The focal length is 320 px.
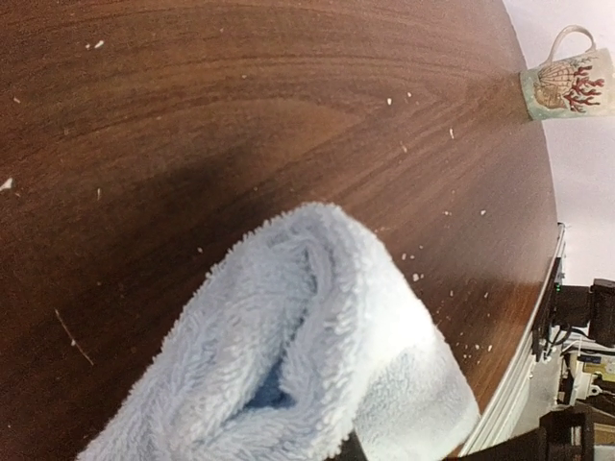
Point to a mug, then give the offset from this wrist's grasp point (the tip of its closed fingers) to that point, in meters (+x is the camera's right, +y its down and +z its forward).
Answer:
[567,85], offset (0.318, -0.249, 0.199)

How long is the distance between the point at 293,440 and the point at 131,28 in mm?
122

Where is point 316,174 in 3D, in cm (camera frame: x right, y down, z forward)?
(0.0, -2.5, 12.0)

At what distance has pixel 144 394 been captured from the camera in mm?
68

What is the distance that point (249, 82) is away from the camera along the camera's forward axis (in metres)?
0.101

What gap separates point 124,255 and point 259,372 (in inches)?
1.87

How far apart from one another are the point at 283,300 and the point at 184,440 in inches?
1.68

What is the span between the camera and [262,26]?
0.104m

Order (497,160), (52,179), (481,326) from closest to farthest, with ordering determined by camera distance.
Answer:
(52,179), (481,326), (497,160)

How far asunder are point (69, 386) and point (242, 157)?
0.088 metres

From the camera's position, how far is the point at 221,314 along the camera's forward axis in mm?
78

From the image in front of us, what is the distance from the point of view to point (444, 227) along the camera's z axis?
7.12 inches

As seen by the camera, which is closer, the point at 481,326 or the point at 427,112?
the point at 427,112

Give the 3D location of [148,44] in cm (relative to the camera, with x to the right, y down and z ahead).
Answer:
(-5.1, -6.0, 7.8)

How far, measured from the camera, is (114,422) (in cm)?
6.3

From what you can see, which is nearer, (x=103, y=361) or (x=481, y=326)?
(x=103, y=361)

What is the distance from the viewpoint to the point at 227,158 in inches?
3.82

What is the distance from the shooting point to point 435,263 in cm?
17.4
